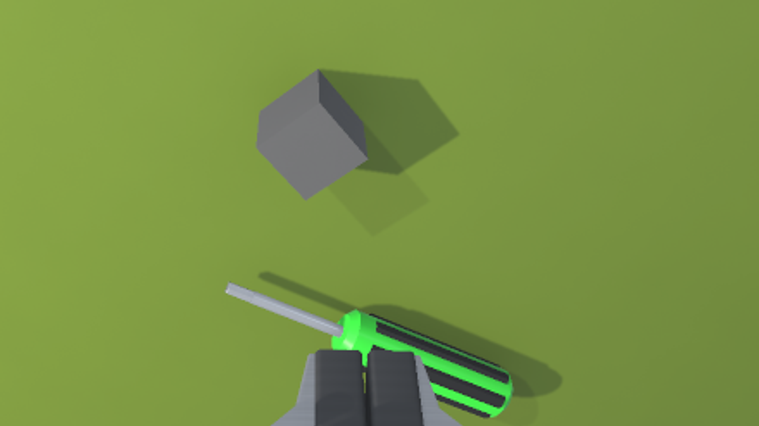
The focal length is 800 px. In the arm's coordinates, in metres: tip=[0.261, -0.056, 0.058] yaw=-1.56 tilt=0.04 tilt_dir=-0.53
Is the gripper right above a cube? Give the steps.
Cube: pixel (311, 135)
Spot straight below the gripper: (334, 80)
Gap right in the picture ≈ -0.007 m
Gap up in the picture ≈ -0.007 m
Picture right, in the arm's axes = (cos(yaw), sin(yaw)) = (cos(-1.56), sin(-1.56)) = (0.011, -1.000)
Picture up, in the arm's axes = (-sin(yaw), cos(yaw)) = (1.000, 0.011)
Move = gap right * picture right + gap up * picture up = -0.007 * (0.011, -1.000) + (-0.007) * (1.000, 0.011) = (-0.007, 0.007) m
New position = tip + move = (0.261, -0.056) + (-0.007, 0.007) = (0.254, -0.049) m
Distance to move = sqrt((-0.007)^2 + 0.007^2) = 0.010 m
Lined up (within 0.02 m)? 0.010 < 0.02, so yes
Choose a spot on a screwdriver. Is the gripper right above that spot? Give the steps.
Screwdriver: pixel (442, 359)
Spot straight below the gripper: (334, 80)
Gap right in the picture ≈ 0.046 m
Gap up in the picture ≈ -0.111 m
Picture right, in the arm's axes = (cos(yaw), sin(yaw)) = (cos(-1.56), sin(-1.56)) = (0.011, -1.000)
Picture up, in the arm's axes = (-sin(yaw), cos(yaw)) = (1.000, 0.011)
Move = gap right * picture right + gap up * picture up = 0.046 * (0.011, -1.000) + (-0.111) * (1.000, 0.011) = (-0.110, -0.047) m
New position = tip + move = (0.261, -0.056) + (-0.110, -0.047) = (0.151, -0.103) m
Distance to move = sqrt((-0.110)^2 + (-0.047)^2) = 0.120 m
Lined up (within 0.02 m)? 0.120 >= 0.02, so no
